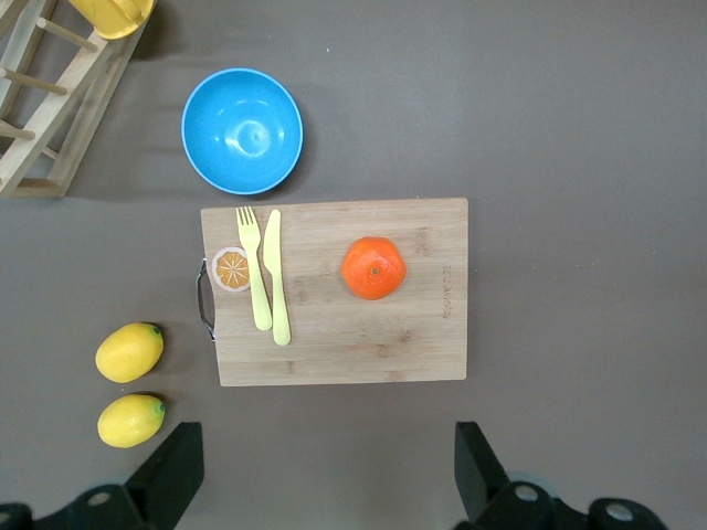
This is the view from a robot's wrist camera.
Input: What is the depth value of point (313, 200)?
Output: 0.537 metres.
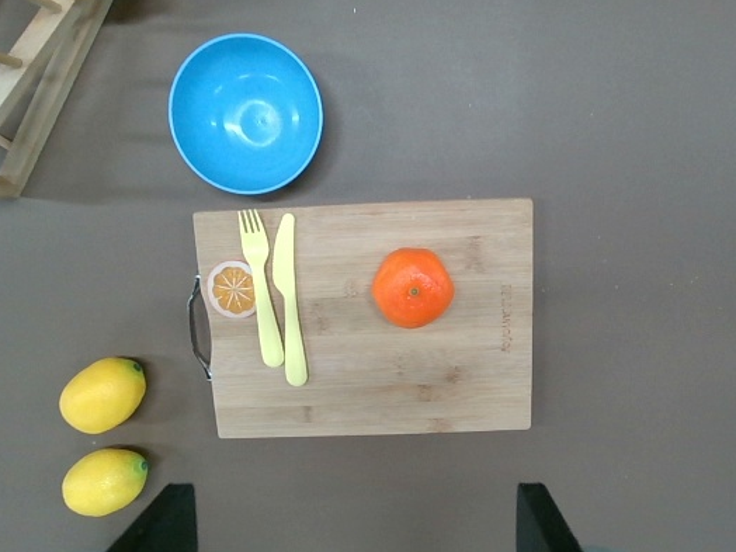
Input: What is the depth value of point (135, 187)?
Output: 0.551 metres.
